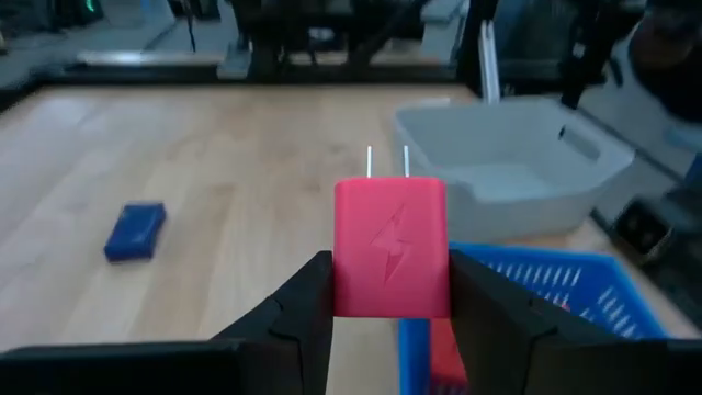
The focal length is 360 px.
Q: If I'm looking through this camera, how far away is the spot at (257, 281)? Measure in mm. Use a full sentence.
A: The spot at (257, 281) appears at a camera distance of 295 millimetres.
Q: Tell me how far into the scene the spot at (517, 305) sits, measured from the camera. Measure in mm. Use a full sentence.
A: The distance from the camera to the spot at (517, 305) is 69 millimetres.
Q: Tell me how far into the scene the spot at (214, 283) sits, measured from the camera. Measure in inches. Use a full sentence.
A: In camera coordinates, the spot at (214, 283) has a depth of 11.4 inches.
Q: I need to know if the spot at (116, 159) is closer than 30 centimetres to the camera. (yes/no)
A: no
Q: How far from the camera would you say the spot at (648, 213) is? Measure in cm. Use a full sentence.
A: The camera sees the spot at (648, 213) at a depth of 30.3 centimetres.
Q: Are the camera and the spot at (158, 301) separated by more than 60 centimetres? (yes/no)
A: no
